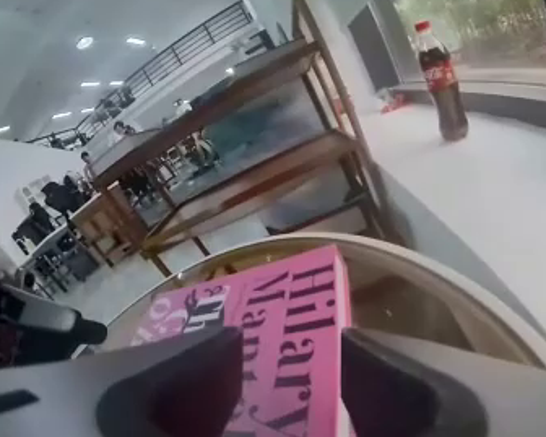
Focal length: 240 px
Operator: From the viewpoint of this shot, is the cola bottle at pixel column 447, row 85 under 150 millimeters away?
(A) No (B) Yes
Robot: (A) No
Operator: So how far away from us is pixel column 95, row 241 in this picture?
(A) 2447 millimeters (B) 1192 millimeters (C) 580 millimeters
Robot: (A) 2447 millimeters
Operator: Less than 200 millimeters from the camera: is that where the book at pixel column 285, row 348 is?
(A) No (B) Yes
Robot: (B) Yes
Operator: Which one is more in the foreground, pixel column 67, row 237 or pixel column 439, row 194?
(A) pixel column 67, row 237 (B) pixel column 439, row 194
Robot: (B) pixel column 439, row 194
